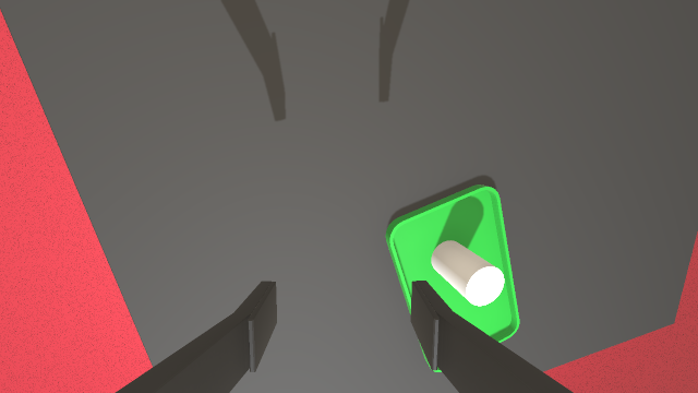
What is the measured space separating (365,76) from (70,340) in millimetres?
1274

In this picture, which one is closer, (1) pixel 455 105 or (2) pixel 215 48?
(2) pixel 215 48

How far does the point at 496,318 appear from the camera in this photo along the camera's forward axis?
33.0 centimetres

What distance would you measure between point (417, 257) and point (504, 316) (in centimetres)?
16.4

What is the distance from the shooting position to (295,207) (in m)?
0.240

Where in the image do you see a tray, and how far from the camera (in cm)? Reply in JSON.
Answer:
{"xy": [469, 228], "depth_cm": 28.7}

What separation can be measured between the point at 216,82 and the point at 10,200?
1.013 meters

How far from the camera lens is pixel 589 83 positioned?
28.1cm

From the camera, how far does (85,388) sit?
89.6cm

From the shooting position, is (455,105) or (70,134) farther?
(455,105)

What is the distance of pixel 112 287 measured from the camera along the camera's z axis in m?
0.839

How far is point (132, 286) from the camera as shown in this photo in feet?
0.736

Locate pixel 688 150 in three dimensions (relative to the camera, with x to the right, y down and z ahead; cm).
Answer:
(45.6, -6.2, 34.1)

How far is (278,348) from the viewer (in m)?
0.272

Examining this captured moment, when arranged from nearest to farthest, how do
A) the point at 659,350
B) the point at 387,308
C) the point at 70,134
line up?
the point at 70,134 → the point at 387,308 → the point at 659,350

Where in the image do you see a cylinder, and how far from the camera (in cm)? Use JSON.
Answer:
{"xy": [468, 273], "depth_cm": 23.1}

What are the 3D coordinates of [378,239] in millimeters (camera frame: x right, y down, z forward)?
(32, 45, 268)

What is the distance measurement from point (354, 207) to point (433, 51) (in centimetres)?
16.3

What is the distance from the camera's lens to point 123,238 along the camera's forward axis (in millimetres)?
214
